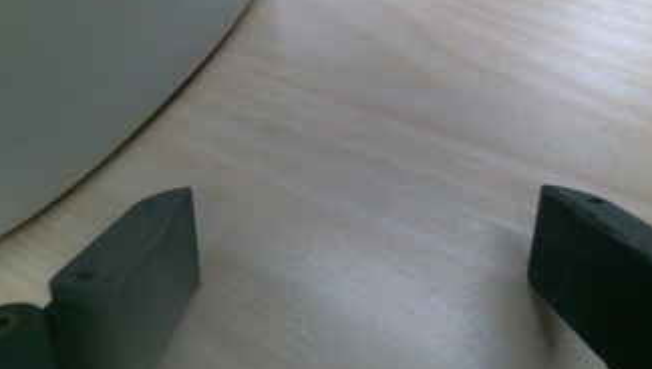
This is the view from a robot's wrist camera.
(1) Range to the point at x=343, y=160? I need it in centimetres.
Solution: 12.7
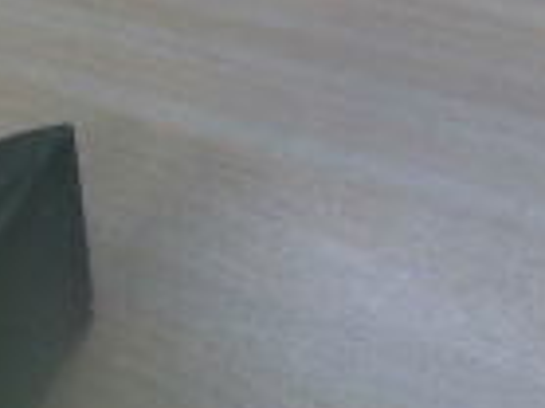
(2) Range to the point at x=417, y=198? I need it in centimetres.
Solution: 11.5
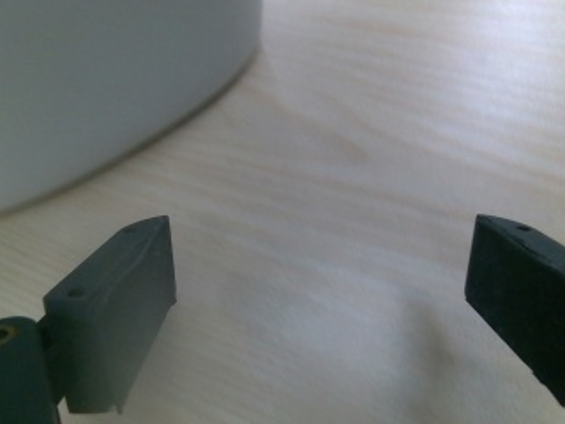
(3) Range to the point at x=22, y=184? I need it in centimetres.
Solution: 15.1
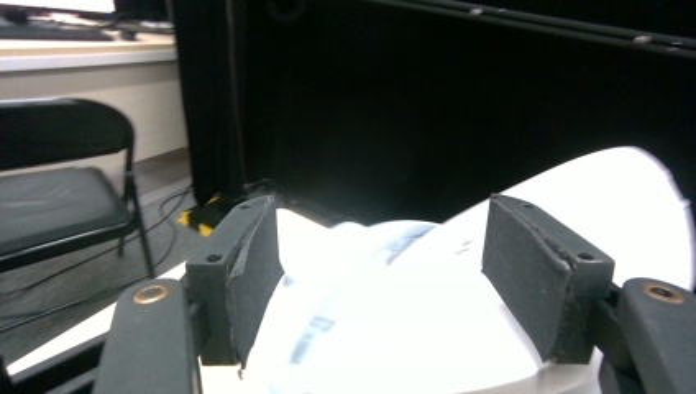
(4) Range to the point at x=32, y=227? I need it in centimetres.
Solution: 86.6
